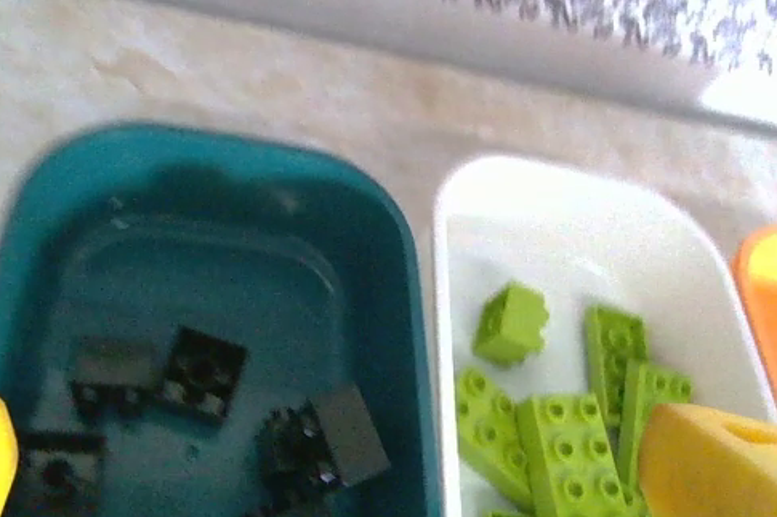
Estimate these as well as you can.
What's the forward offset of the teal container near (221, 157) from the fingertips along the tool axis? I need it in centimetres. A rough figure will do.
19
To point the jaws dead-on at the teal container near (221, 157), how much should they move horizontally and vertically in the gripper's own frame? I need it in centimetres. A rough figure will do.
left 5, down 3
